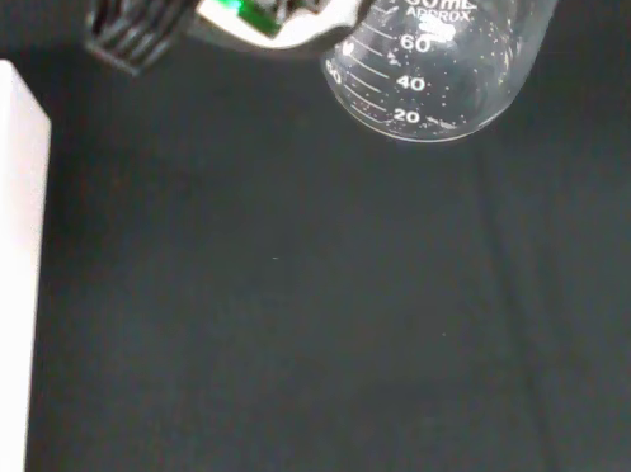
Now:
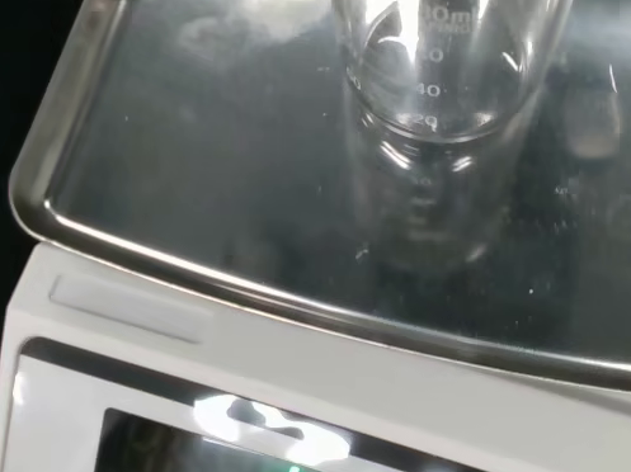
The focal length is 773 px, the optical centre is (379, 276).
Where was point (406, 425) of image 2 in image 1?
out of view
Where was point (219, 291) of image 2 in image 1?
out of view
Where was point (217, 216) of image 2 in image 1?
out of view
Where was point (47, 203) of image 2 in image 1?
out of view
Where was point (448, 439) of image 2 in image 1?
out of view
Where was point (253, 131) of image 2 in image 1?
out of view
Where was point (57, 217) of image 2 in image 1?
out of view
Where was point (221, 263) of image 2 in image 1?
out of view
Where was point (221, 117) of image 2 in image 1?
out of view
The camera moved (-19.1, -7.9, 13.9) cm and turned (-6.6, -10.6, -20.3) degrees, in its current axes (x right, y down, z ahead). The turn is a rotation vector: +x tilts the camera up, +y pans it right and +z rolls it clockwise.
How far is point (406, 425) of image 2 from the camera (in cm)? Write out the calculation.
In image 1: out of view, so can't triangulate
Estimated depth ≈ 18.0 cm
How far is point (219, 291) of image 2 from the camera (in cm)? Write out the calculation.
In image 1: out of view, so can't triangulate
Estimated depth ≈ 17.2 cm
